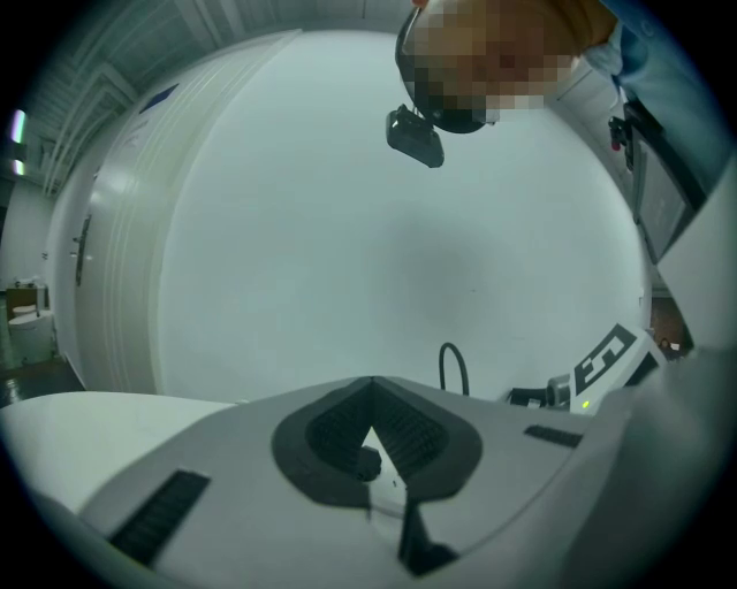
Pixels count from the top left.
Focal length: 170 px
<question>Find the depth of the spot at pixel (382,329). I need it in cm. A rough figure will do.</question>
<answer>30 centimeters.</answer>
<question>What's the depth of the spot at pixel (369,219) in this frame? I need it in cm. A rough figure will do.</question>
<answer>28 centimeters.</answer>
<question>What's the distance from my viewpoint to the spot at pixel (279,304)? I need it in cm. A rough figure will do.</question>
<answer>28 centimeters.</answer>
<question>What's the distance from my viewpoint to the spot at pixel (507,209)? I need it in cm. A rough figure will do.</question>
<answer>29 centimeters.</answer>
